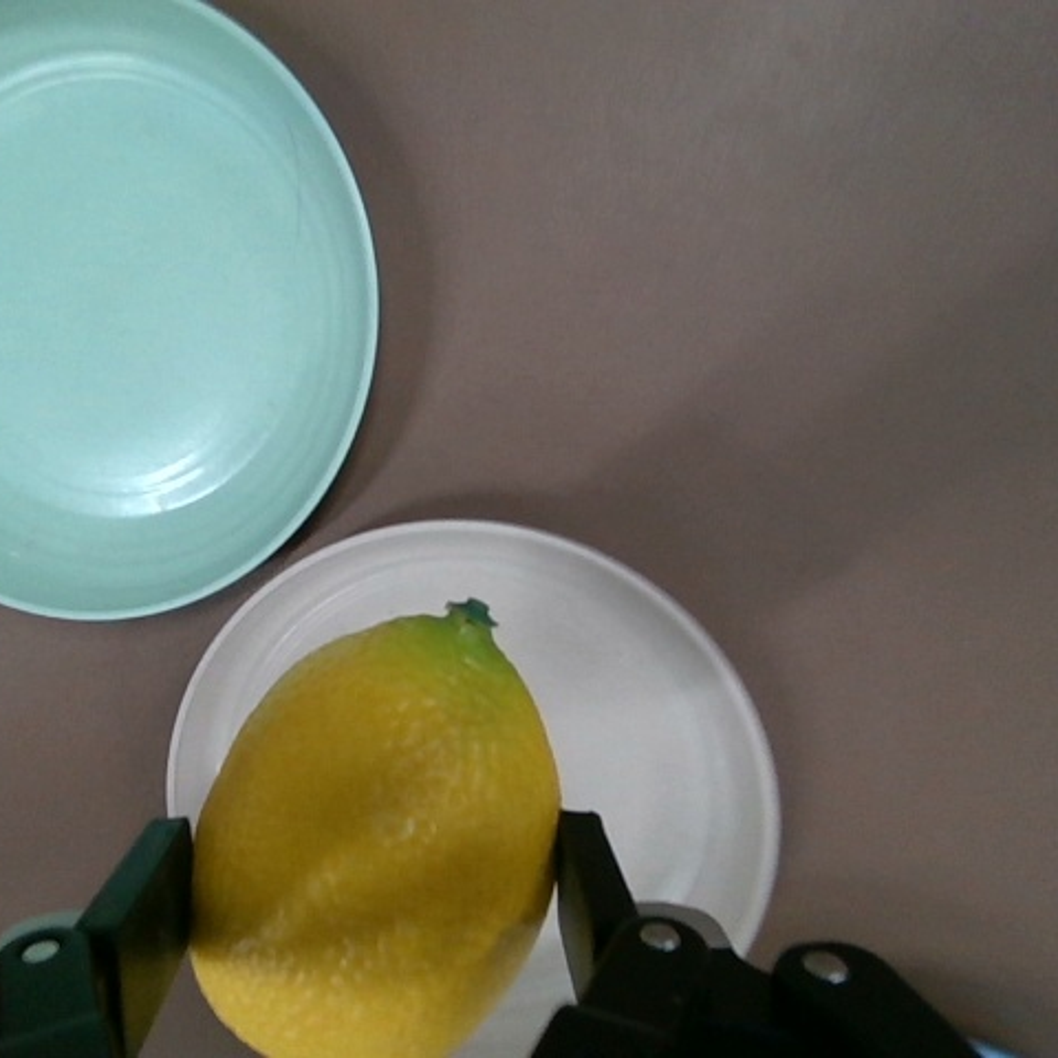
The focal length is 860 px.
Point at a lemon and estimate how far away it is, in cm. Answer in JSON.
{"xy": [375, 840], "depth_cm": 12.3}
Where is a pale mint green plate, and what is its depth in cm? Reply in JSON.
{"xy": [76, 298], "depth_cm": 27.4}
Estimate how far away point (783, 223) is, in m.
0.24
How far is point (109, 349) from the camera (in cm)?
27.5
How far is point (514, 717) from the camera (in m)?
0.14
